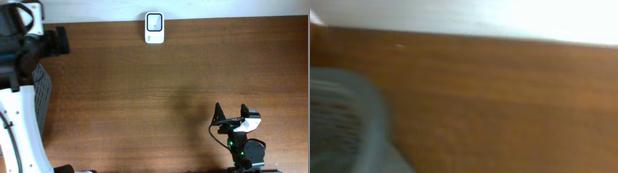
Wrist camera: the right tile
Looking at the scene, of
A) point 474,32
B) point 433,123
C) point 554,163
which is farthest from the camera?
point 474,32

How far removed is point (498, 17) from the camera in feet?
1.862

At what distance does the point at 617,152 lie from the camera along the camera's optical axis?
45.9cm

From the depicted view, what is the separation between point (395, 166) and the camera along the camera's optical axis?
0.335 m

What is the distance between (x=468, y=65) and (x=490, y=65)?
4.7 cm

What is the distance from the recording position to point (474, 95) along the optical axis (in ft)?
1.842

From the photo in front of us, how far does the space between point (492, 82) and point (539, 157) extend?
0.585 feet

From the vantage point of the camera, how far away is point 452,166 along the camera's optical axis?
50.0 centimetres

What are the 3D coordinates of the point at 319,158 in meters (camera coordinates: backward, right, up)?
(-0.509, -0.249, -0.125)

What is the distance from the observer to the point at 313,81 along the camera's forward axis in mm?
286

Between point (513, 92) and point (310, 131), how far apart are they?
34.8 cm

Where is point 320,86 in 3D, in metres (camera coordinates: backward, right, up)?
(-0.284, -0.136, -0.001)

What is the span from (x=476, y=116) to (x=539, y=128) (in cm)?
12.2

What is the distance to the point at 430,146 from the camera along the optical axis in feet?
1.724

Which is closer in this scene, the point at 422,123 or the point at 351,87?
the point at 351,87

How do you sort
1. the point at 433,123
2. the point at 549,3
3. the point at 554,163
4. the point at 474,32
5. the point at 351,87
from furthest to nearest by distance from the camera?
the point at 474,32, the point at 433,123, the point at 549,3, the point at 554,163, the point at 351,87

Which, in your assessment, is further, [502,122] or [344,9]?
[344,9]

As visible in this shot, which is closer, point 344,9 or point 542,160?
point 542,160

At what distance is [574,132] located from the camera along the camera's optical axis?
1.607 feet

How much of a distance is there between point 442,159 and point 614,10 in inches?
16.44

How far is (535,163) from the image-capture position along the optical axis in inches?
18.76

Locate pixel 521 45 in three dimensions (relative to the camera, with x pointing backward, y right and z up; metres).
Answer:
(-0.599, 0.126, 0.089)

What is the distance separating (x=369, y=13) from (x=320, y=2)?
10.3 cm
